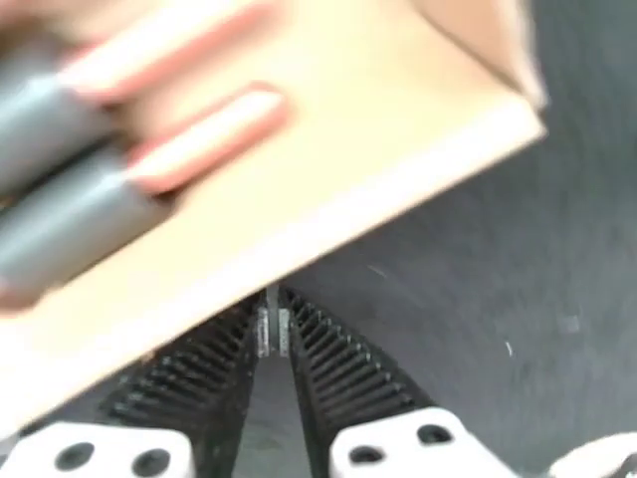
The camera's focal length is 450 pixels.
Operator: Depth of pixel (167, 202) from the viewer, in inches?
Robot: around 3.8 inches
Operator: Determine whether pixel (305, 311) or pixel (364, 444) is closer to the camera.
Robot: pixel (364, 444)
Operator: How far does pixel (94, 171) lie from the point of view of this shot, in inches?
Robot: around 3.4 inches
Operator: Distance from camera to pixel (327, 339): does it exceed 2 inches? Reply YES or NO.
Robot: YES
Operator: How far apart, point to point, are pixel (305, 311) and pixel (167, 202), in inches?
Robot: around 1.7 inches
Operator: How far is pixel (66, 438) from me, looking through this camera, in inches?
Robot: around 2.8 inches
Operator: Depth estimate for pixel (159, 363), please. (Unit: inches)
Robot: around 3.6 inches
